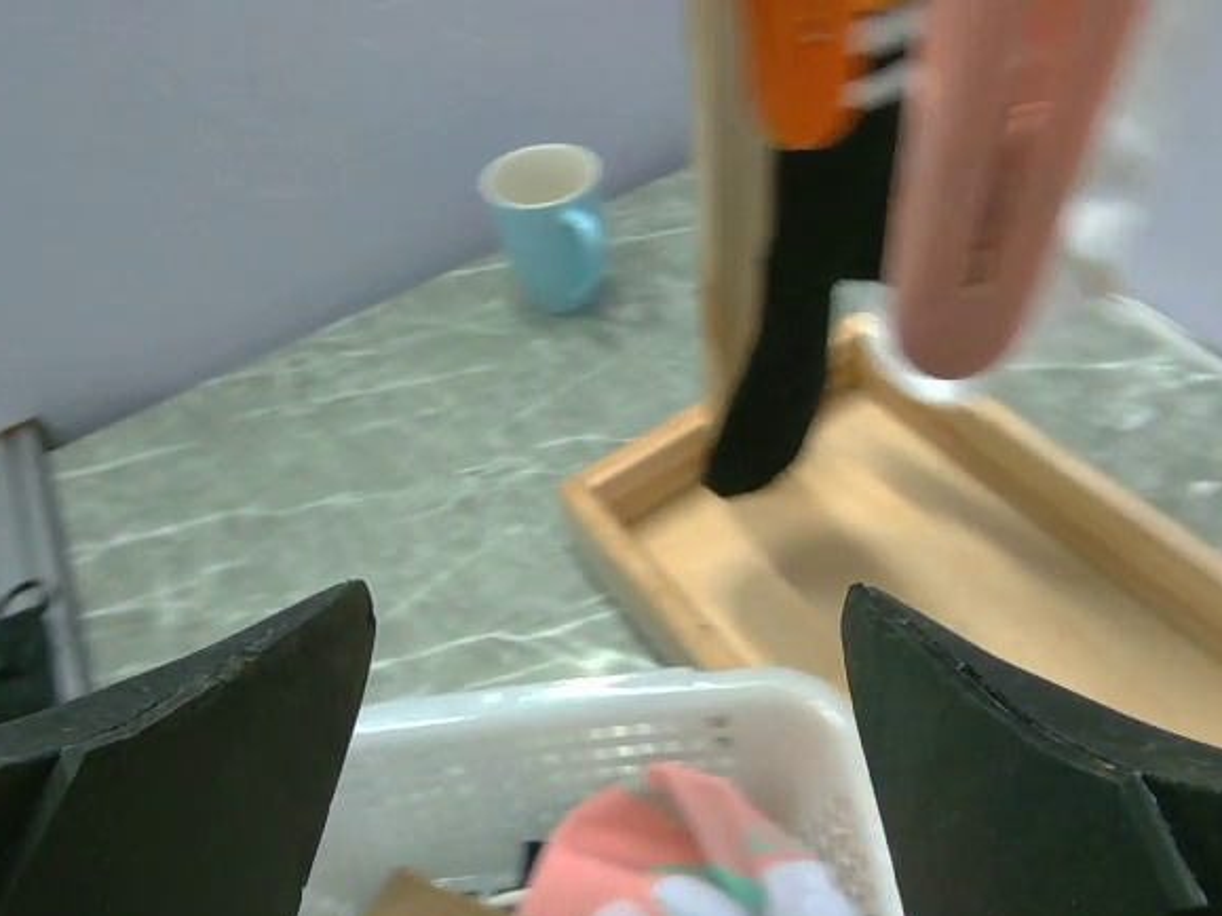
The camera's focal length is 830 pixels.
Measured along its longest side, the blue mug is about 12.2 cm.
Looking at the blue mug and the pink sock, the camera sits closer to the pink sock.
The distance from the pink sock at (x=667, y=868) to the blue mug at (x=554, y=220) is 42.2 cm.
